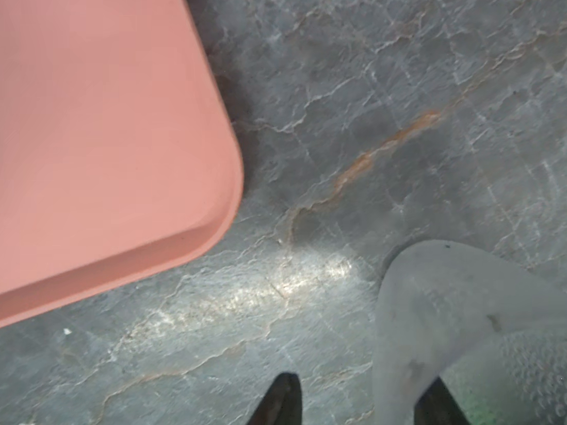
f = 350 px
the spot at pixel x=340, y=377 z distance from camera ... 7 in.
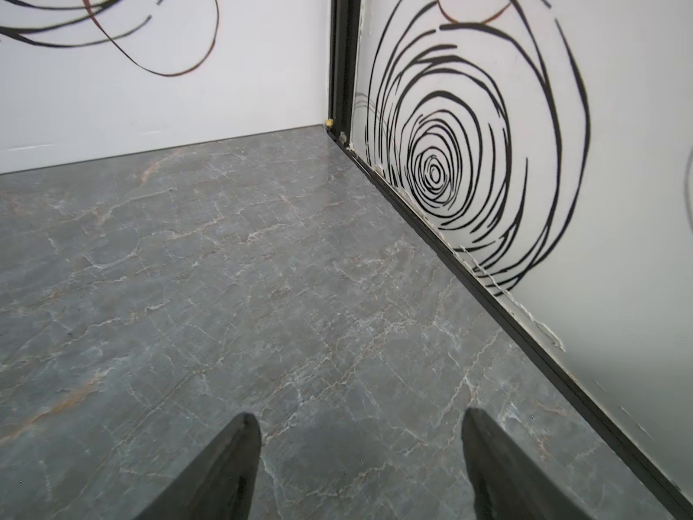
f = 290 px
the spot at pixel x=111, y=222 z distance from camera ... 11 in.
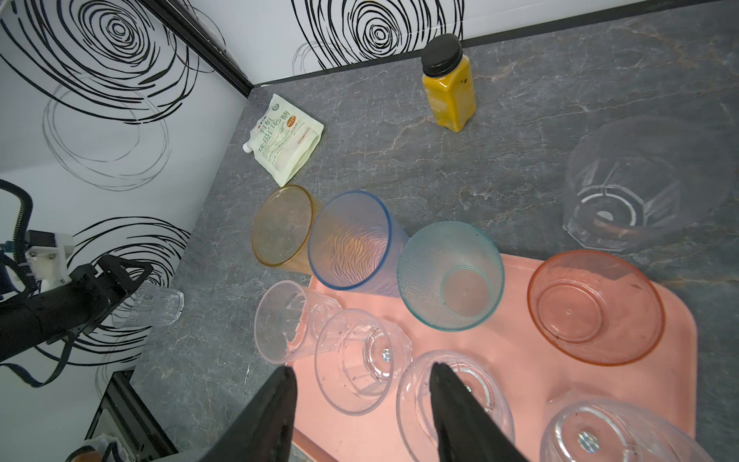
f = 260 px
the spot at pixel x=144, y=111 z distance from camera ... 22 in.
